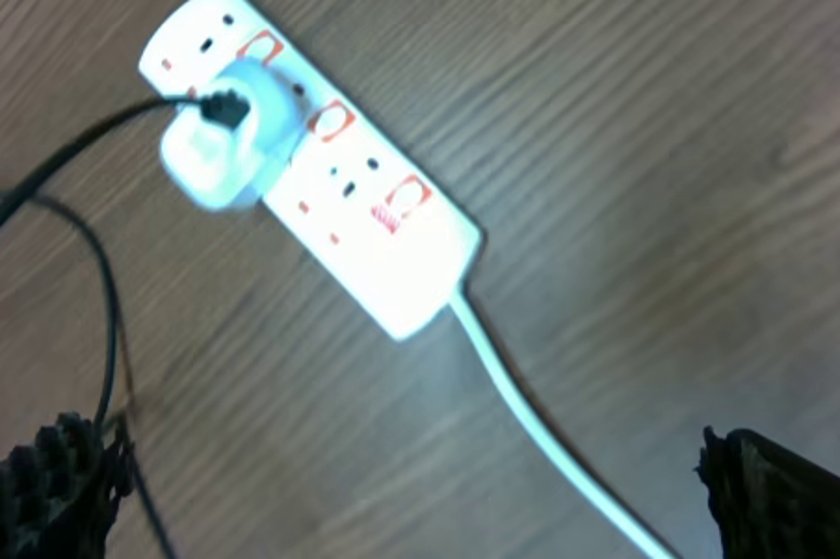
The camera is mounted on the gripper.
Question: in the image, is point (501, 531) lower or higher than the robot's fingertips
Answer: Lower

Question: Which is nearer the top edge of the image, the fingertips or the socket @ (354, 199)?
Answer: The socket @ (354, 199)

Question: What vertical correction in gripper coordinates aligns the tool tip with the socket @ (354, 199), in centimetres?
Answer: Down 3.5 cm

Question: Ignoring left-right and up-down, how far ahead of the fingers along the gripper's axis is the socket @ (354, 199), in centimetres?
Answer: 20.4 cm

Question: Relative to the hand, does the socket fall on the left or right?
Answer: Left

